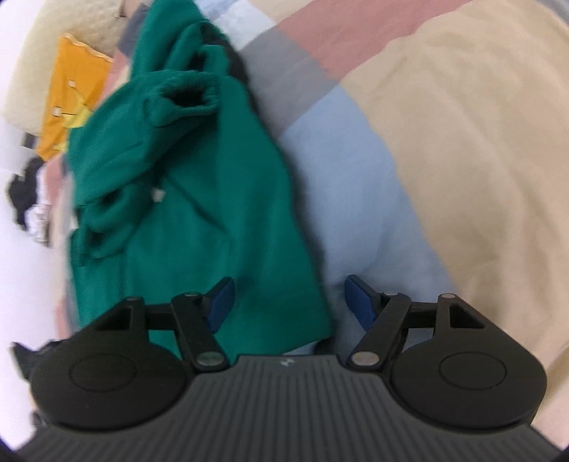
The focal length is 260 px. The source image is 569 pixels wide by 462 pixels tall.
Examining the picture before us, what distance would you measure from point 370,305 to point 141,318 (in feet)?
0.271

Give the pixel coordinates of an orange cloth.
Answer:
(75, 92)

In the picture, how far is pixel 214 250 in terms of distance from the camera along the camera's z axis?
20.7 cm

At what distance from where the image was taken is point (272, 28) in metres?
0.263

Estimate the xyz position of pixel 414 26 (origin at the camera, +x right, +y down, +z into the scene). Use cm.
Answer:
(10.7, -16.5, 15.7)

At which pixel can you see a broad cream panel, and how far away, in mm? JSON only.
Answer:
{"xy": [462, 160], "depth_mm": 124}

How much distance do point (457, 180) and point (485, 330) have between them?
95 millimetres

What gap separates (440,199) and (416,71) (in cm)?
9.7

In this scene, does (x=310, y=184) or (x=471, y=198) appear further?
(x=310, y=184)

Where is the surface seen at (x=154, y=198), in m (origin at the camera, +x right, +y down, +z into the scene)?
(-0.157, -0.025, 0.276)

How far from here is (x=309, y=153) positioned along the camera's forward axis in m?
0.183

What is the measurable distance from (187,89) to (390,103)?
0.575 feet

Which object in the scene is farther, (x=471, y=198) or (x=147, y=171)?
(x=147, y=171)

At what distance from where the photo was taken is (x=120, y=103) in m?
0.260

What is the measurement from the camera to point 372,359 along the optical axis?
0.055m

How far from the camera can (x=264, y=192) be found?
175mm

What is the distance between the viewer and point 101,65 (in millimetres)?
643

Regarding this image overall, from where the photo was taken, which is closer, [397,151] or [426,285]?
[426,285]

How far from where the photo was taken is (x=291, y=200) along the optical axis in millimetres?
171
